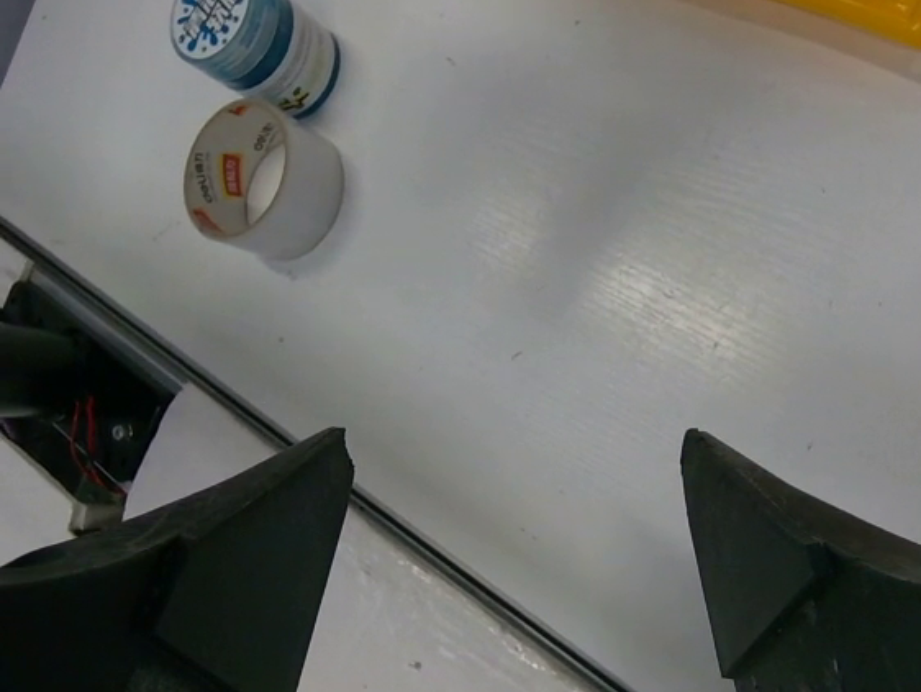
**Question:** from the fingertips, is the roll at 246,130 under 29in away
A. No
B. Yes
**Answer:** B

